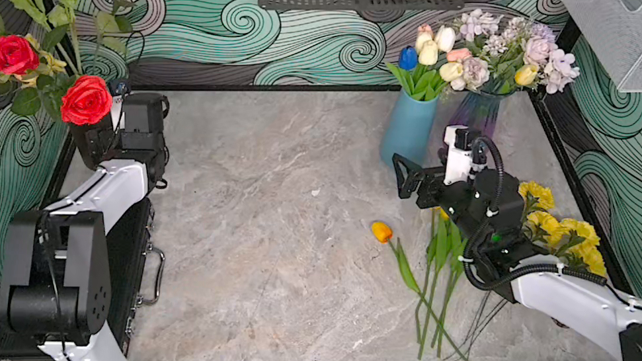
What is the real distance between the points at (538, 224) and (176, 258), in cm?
71.9
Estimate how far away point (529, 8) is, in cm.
111.1
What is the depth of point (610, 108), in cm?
102.0
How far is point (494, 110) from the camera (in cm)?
98.8
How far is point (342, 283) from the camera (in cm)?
90.3
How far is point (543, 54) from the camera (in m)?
0.864
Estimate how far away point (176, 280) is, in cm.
91.3
